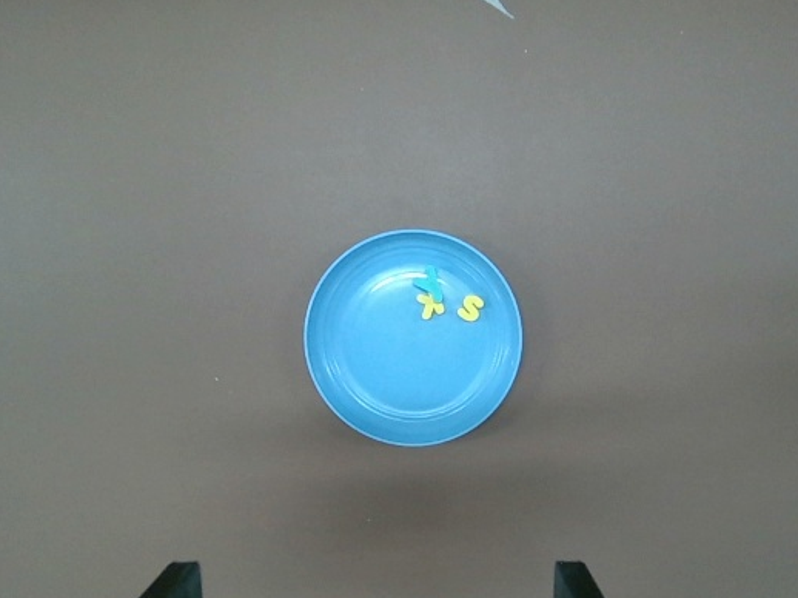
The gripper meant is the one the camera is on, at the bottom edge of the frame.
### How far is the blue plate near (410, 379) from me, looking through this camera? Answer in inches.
22.1

